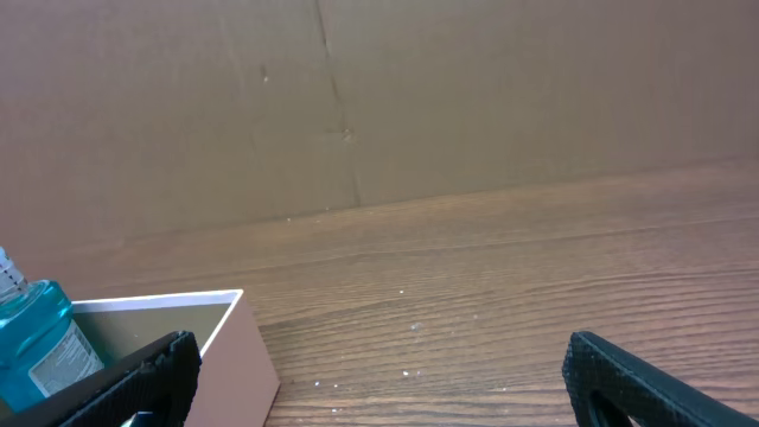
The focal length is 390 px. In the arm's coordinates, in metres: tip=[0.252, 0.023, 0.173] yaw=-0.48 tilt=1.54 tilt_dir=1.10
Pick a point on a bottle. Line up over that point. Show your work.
Bottle: at (49, 356)
Spot straight below the gripper: below the picture
Offset right in the picture ≈ -0.253 m
Offset up in the picture ≈ 0.126 m
Picture right, in the arm's axes = (cos(yaw), sin(yaw)) = (cos(-0.48), sin(-0.48)) = (0.887, -0.462)
Picture up, in the arm's axes = (-sin(yaw), cos(yaw)) = (0.462, 0.887)
Move = offset right · picture right + offset up · picture up = -0.253 · (0.887, -0.462) + 0.126 · (0.462, 0.887) = (-0.166, 0.229) m
New position = tip + move = (0.252, 0.023) + (-0.166, 0.229) = (0.086, 0.252) m
Distance to move = √((-0.166)² + 0.229²) = 0.283 m
Lined up before the move (within 0.02 m)? 0.283 ≥ 0.02, so no
